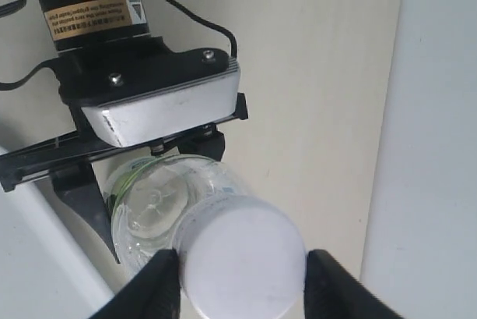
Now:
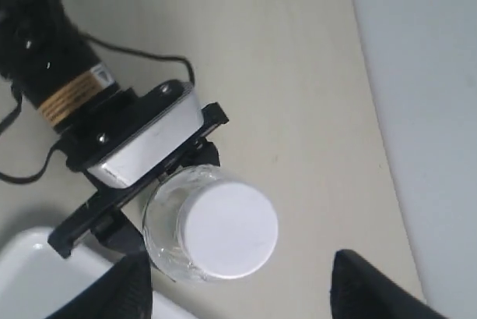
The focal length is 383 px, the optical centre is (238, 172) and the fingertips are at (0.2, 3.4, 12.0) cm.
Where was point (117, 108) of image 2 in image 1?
[140, 53]
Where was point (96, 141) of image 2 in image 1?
[108, 80]
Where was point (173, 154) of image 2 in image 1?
[183, 132]
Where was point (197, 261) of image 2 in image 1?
[195, 300]
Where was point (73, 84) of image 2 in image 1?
[99, 4]
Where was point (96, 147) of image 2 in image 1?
[104, 86]
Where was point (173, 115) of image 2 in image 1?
[208, 88]
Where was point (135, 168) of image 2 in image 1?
[138, 130]
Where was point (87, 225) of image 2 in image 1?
[47, 165]
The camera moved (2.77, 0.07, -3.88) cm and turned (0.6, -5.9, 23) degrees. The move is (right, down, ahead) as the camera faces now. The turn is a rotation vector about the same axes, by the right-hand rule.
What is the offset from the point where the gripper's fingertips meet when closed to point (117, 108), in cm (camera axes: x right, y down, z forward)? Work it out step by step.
In image 1: (140, 53)
Lens distortion: small
With the camera's turn undone = (140, 53) rotated by (-0.6, 5.9, -23) degrees = (144, 99)
Parallax in x = 144 − 117 = 27 px
Pixels from centre = 144 − 238 = -94 px
Depth = (focal length × move right − pixels from centre × move ahead) / parallax = (383 × 2.77 − (-94) × (-3.88)) / 27 = (1060.91 − 364.72) / 27 = 696.19 / 27 = 25.8 cm
Right of the camera = (x − centre x) × depth / focal length = (117 − 238) × 25.8 / 383 = -8.2 cm
Down from the camera = (y − centre y) × depth / focal length = (108 − 172) × 25.8 / 383 = -4.3 cm
From the fingertips = (right, down, depth) − fingertips = (-8.2, -4.3, 25.8) − (0.2, 3.4, 12.0) = (-8.4, -7.7, 13.8) cm
Between the fingers? no
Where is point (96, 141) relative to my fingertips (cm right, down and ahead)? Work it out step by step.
In image 1: (108, 80)
Lens distortion: small
With the camera's turn undone = (108, 80) rotated by (-0.6, 5.9, -23) degrees = (126, 135)
Parallax in x = 126 − 96 = 30 px
Pixels from centre = 126 − 238 = -112 px
Depth = (focal length × move right − pixels from centre × move ahead) / parallax = (383 × 2.77 − (-112) × (-3.88)) / 30 = (1060.91 − 434.56) / 30 = 626.35 / 30 = 20.9 cm
Right of the camera = (x − centre x) × depth / focal length = (96 − 238) × 20.9 / 383 = -7.7 cm
Down from the camera = (y − centre y) × depth / focal length = (141 − 172) × 20.9 / 383 = -1.7 cm
From the fingertips = (right, down, depth) − fingertips = (-7.7, -1.7, 20.9) − (0.2, 3.4, 12.0) = (-7.9, -5.1, 8.9) cm
Between the fingers? no
